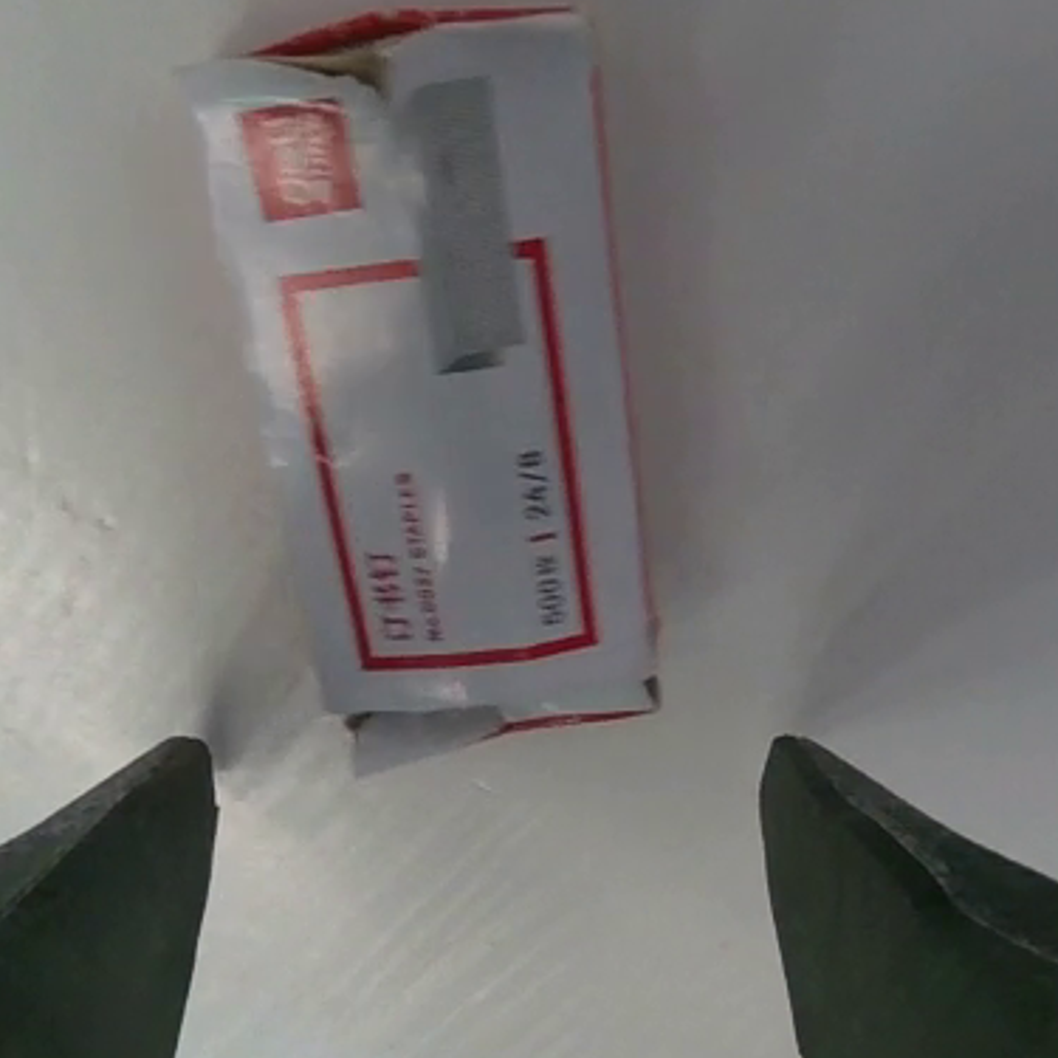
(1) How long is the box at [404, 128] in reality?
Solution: 7.4 cm.
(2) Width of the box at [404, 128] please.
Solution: 3.6 cm.
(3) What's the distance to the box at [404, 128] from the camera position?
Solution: 11.1 cm.
